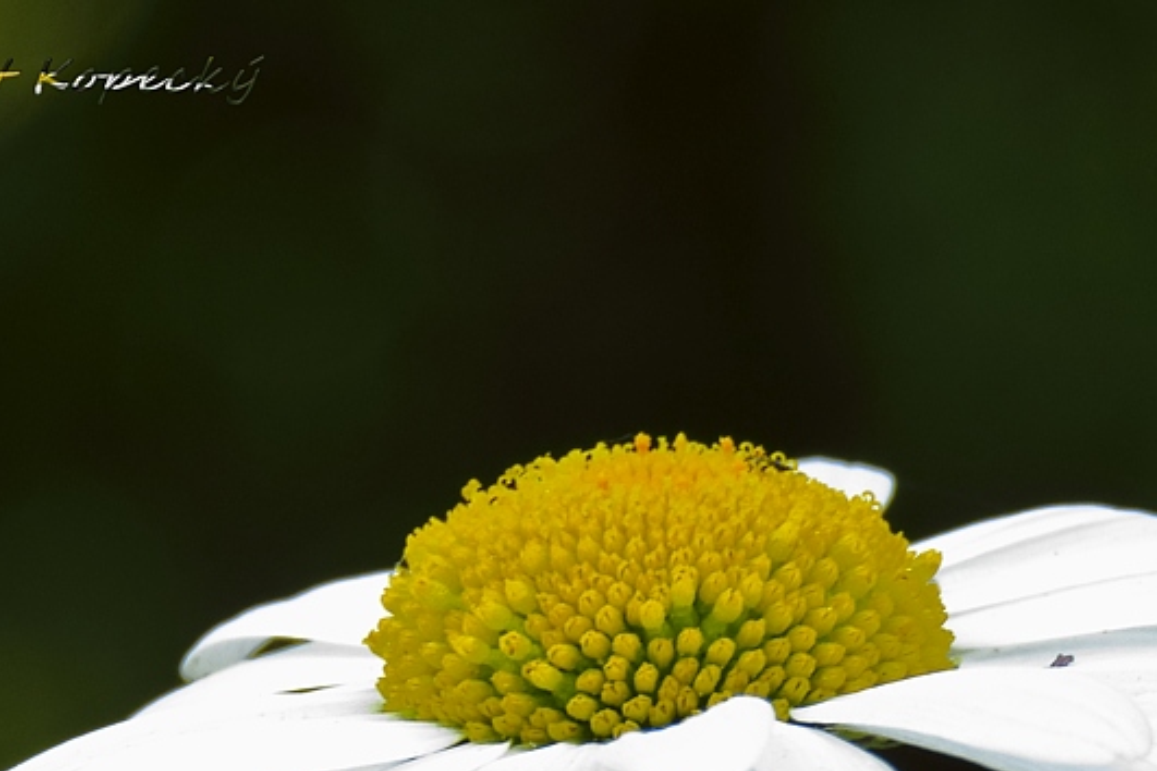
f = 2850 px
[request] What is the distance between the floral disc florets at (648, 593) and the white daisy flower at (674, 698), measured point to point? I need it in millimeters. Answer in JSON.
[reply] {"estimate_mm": 4}
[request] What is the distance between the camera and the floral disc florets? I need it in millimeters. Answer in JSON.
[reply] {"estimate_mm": 88}
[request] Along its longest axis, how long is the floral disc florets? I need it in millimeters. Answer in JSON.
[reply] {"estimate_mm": 18}
